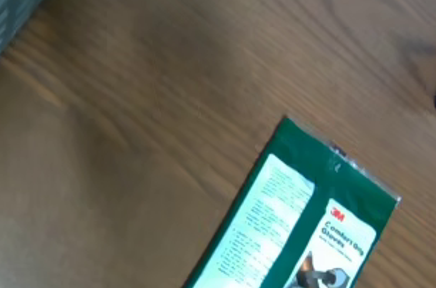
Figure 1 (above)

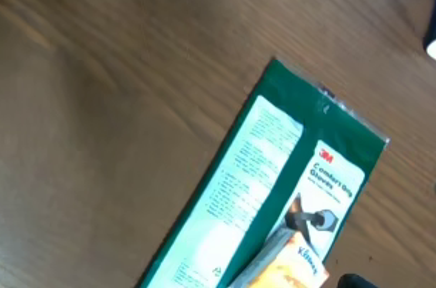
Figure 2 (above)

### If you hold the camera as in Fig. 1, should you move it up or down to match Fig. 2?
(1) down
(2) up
(1)

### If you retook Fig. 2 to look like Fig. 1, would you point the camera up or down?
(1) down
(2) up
(2)

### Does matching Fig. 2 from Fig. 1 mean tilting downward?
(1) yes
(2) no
(1)

